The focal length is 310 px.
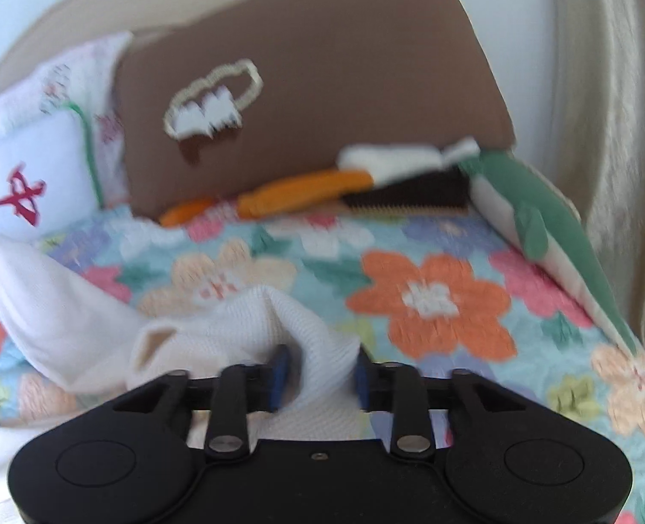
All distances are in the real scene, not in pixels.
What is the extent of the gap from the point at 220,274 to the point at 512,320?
31.8cm

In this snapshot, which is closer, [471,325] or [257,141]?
[471,325]

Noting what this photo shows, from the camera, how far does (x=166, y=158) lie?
41.3 centimetres

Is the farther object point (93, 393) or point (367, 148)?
point (367, 148)

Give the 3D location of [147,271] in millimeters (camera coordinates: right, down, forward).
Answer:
(-217, 10, 352)

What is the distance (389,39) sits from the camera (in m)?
0.368

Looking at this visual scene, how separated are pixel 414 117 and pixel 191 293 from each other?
37.2 centimetres

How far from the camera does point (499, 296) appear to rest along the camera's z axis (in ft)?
0.985

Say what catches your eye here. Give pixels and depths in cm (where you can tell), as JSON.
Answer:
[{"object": "green plush", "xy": [540, 214], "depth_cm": 30.9}, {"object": "white waffle-knit garment", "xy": [254, 325], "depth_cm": 13.7}, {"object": "orange plush toy", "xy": [305, 191], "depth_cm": 38.1}, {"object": "large brown cushion", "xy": [322, 99], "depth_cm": 39.0}, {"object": "floral quilt", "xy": [429, 300], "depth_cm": 30.5}, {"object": "cream curtain", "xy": [612, 133]}]

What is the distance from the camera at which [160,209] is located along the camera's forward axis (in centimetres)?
44.8

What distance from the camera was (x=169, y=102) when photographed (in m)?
0.390

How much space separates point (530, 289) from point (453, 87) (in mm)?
305

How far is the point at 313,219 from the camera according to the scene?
0.419 meters

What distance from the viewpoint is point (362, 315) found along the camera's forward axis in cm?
29.1

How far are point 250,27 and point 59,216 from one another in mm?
457

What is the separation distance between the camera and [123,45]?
401 millimetres

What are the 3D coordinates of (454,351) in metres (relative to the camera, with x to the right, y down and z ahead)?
(0.114, 0.076, 0.249)

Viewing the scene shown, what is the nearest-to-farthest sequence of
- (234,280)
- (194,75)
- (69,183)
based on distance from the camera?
(234,280), (194,75), (69,183)
